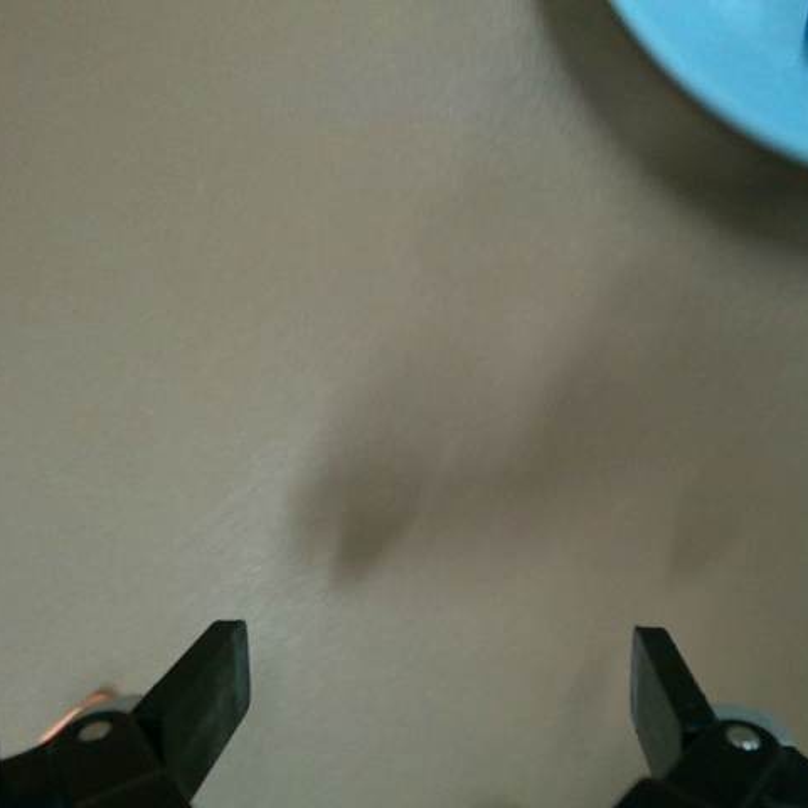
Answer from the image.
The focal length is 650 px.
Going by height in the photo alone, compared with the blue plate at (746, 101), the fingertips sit lower.
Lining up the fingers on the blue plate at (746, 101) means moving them 0.073 meters right and 0.136 meters up.
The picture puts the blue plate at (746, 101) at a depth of 0.154 meters.
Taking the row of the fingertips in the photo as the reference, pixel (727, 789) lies below it.
